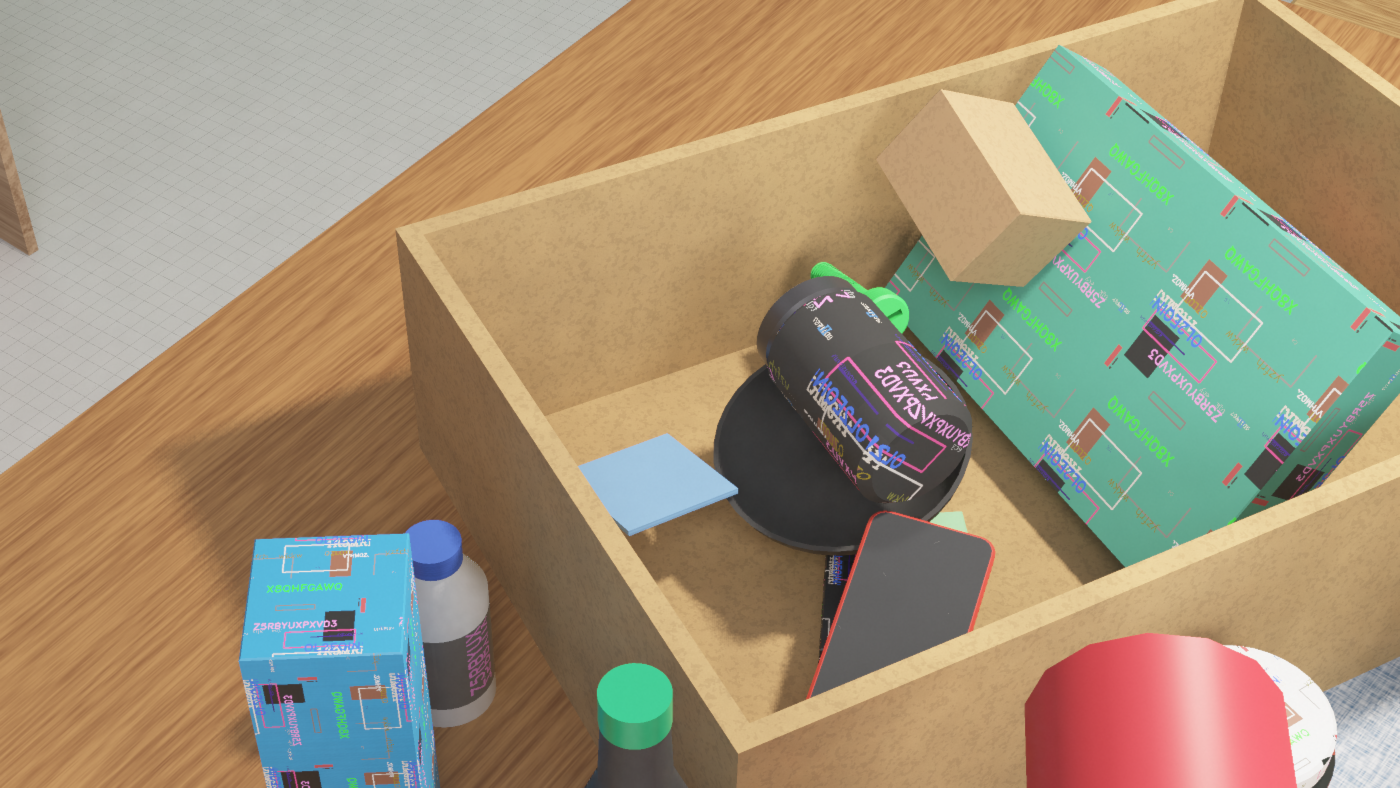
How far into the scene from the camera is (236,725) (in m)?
1.047

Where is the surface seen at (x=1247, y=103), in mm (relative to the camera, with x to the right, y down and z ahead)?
(368, -195, 1319)

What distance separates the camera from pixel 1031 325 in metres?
1.175

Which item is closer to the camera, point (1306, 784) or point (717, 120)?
point (1306, 784)

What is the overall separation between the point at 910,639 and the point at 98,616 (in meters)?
0.454

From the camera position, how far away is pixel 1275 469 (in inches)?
41.01

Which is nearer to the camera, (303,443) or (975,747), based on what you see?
(975,747)

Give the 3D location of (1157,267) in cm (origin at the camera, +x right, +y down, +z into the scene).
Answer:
(26.1, -7.2, 111.8)

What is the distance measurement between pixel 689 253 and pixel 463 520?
0.211 m

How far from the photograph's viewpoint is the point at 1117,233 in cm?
114.2

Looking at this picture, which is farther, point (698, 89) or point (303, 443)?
point (698, 89)

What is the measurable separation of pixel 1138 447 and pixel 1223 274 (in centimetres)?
10.7

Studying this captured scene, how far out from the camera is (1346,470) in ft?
3.931

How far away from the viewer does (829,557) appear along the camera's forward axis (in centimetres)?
109.9

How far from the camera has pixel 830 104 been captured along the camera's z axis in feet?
3.881

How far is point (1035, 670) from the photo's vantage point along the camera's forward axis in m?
0.907

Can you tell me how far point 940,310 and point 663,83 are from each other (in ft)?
1.220
